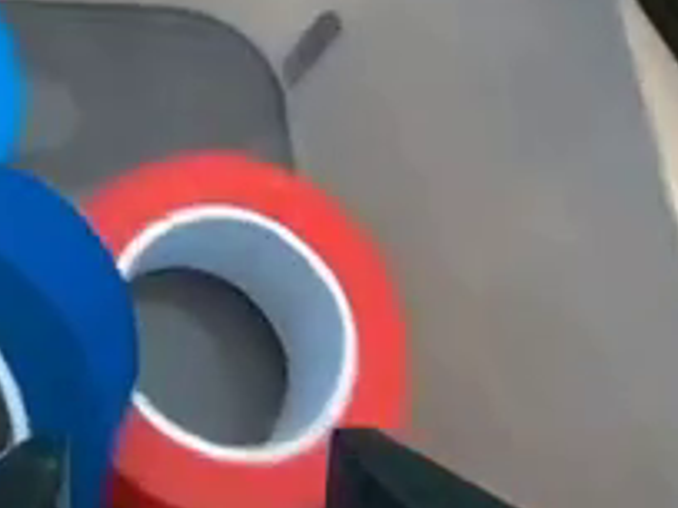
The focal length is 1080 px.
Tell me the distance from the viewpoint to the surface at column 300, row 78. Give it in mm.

231 millimetres

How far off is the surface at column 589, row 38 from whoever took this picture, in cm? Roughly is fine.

16 centimetres

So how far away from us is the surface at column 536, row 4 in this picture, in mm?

170 millimetres

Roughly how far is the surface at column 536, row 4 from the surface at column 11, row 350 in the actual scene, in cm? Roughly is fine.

9 centimetres

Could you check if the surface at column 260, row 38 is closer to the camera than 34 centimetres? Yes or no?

Yes

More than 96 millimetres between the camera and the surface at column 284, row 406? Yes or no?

Yes

